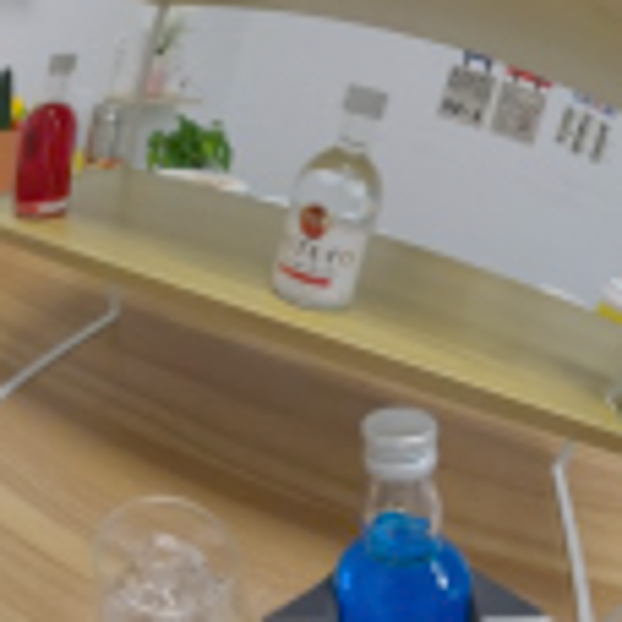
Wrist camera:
| estimated depth of the surface at column 373, row 210 | 8 inches |
| the surface at column 133, row 488 depth estimate | 11 inches |
| the surface at column 133, row 488 distance from the surface at column 46, row 351 | 7 inches |
| depth offset the surface at column 46, row 351 relative to the surface at column 542, row 19 | 9 inches |
| estimated depth of the surface at column 100, row 51 | 45 inches |
| nearer of the surface at column 613, row 406 and the surface at column 280, row 471 | the surface at column 613, row 406 |
| d(the surface at column 280, row 471, the surface at column 100, row 51) | 53 inches |
